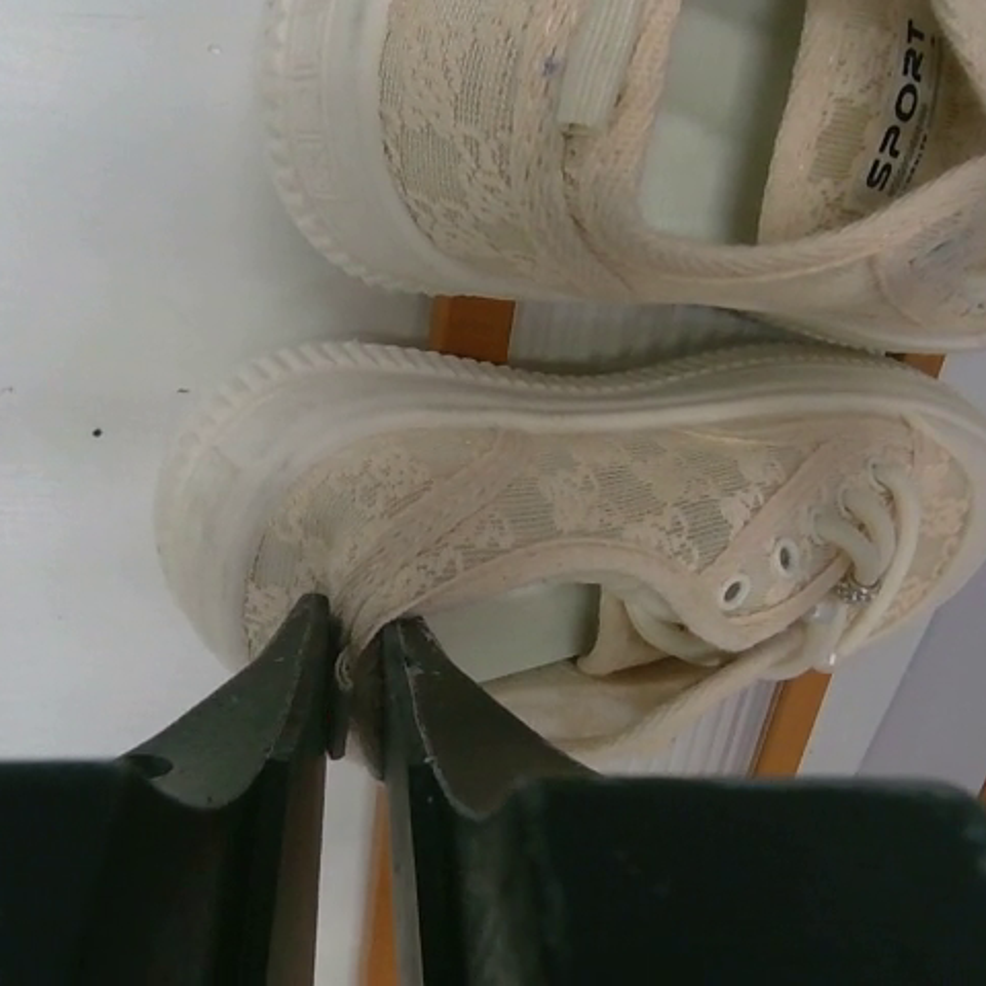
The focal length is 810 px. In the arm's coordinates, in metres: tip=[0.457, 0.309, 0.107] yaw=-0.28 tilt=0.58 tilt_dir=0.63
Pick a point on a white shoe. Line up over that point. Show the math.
White shoe: pixel (812, 165)
Spot straight below the gripper: (243, 455)
Gap right in the image ≈ 0.093 m
Gap up in the image ≈ 0.077 m
Image right, in the arm's axes = (cos(yaw), sin(yaw)) = (cos(-0.28), sin(-0.28)) = (0.961, -0.276)
Image up, in the arm's axes = (-sin(yaw), cos(yaw)) = (0.276, 0.961)
Move = gap right × image right + gap up × image up = 0.093 × (0.961, -0.276) + 0.077 × (0.276, 0.961) = (0.111, 0.048) m
Goal = tip + move = (0.457, 0.309) + (0.111, 0.048) = (0.568, 0.357) m
Length of the move = √(0.111² + 0.048²) = 0.121 m
Lined up already (within 0.02 m)? 0.121 ≥ 0.02, so no
